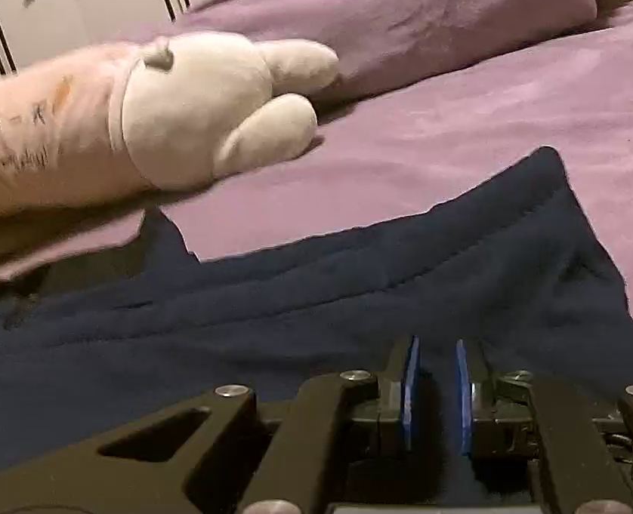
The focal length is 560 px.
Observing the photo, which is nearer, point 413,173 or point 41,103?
point 413,173

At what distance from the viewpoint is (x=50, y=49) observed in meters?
1.95

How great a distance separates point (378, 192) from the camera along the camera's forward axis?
0.34 m

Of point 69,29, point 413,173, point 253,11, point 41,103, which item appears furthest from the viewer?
point 69,29

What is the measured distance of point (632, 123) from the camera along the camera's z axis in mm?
290

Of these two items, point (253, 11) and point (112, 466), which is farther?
point (253, 11)

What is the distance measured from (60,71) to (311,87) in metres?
0.26

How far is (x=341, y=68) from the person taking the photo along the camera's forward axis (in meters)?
0.52

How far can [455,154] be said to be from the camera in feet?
1.14

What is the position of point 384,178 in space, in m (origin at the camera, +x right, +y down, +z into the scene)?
(0.043, -0.050, 0.357)

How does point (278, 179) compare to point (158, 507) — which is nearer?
point (158, 507)

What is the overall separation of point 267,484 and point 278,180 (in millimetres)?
369

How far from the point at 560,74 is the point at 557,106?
0.233ft

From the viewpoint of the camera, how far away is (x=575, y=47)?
1.470 ft

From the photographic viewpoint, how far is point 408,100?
1.583 ft

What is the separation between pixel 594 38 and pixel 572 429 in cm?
50.1

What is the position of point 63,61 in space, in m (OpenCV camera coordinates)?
(-0.266, -0.188, 0.508)

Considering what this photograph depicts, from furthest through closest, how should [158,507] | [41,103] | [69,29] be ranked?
[69,29], [41,103], [158,507]

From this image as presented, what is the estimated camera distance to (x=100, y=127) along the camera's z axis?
471mm

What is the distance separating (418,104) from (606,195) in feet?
0.81

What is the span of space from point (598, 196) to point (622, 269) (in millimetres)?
58

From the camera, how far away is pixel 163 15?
186.2 cm

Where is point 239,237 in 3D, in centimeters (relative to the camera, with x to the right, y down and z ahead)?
(-5.1, -1.2, 37.0)
